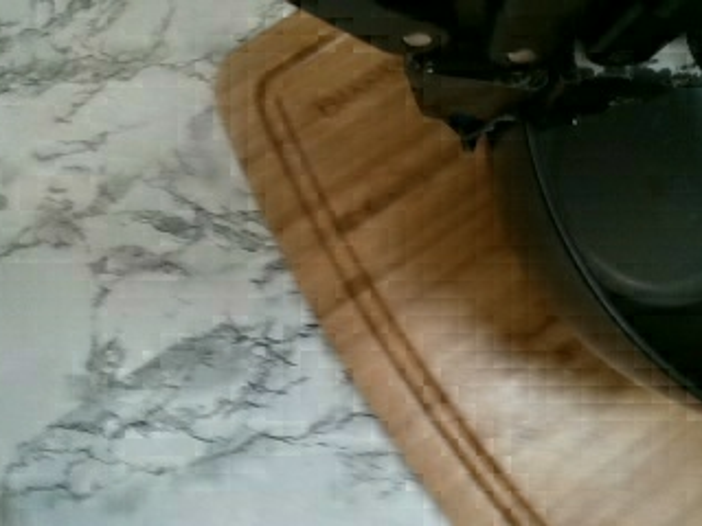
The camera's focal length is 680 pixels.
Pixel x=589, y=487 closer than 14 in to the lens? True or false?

true

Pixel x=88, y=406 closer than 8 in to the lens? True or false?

false

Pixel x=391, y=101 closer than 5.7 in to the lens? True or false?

false

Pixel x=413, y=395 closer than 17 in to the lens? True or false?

true

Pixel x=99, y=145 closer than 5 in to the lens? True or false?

false

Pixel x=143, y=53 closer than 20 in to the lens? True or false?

true

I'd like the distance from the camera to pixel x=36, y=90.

~11.2 in

